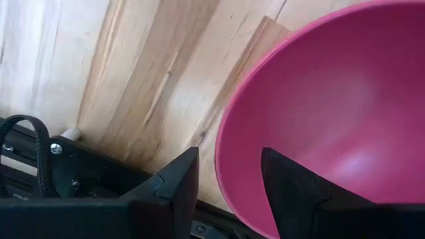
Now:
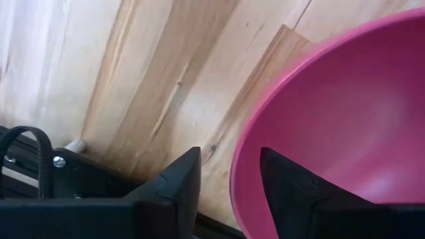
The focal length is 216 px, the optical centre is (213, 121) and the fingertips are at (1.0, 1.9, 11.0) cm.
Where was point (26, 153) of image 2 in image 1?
[23, 141]
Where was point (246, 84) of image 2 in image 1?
[232, 73]
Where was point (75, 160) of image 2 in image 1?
[72, 147]
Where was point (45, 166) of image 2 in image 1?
[43, 156]
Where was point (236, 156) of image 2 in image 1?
[218, 142]
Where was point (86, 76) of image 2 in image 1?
[79, 66]
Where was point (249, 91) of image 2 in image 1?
[234, 80]
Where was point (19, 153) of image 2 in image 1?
[16, 142]
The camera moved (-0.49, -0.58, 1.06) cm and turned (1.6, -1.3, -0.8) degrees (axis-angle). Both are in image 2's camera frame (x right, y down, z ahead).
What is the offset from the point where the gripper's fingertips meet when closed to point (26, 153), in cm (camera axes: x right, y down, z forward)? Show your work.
Same point in image 1: (23, 141)
Lens distortion: small
Corrected for the turn = (23, 141) rotated by (-1.6, 1.3, 0.8) degrees = (31, 144)
Parallax in y = 144 − 153 = -9 px, too small to triangulate
Estimated depth ≈ 17.8 cm
Right of the camera ≈ -15.7 cm
Down from the camera ≈ 2.6 cm
Offset = (right, down, depth) − fingertips = (-15.7, 2.6, 17.8) − (1.0, 1.9, 11.0) = (-16.7, 0.7, 6.8) cm
Would closing now pinch that exact spot? no
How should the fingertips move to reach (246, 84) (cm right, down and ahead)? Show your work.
Same point in image 1: (232, 73)
Lens distortion: small
Corrected for the turn = (232, 73) rotated by (-1.6, 1.3, 0.8) degrees = (237, 79)
Parallax in x = 237 − 246 = -9 px, too small to triangulate
Estimated depth ≈ 15.9 cm
Right of the camera = (x − centre x) × depth ÷ focal length = (246 − 213) × 15.9 ÷ 216 = 2.4 cm
Down from the camera = (y − centre y) × depth ÷ focal length = (84 − 121) × 15.9 ÷ 216 = -2.7 cm
Offset = (right, down, depth) − fingertips = (2.4, -2.7, 15.9) − (1.0, 1.9, 11.0) = (1.4, -4.6, 4.9) cm
Would closing now pinch that exact spot? no
